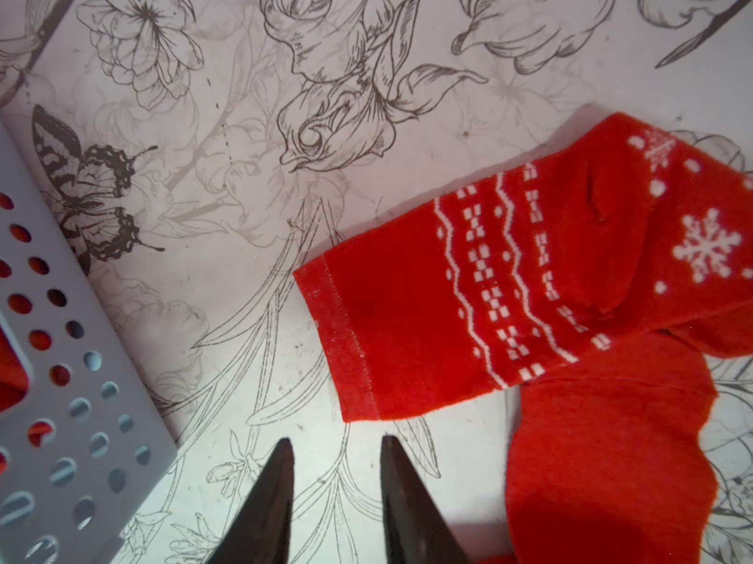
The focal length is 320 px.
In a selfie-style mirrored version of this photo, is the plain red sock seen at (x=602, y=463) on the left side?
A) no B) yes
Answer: B
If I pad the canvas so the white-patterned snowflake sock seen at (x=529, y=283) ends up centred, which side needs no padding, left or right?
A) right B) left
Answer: B
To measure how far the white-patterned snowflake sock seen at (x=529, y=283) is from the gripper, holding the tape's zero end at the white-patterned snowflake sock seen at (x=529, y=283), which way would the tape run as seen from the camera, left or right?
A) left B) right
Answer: A
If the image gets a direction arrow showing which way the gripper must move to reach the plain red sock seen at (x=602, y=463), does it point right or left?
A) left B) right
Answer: B
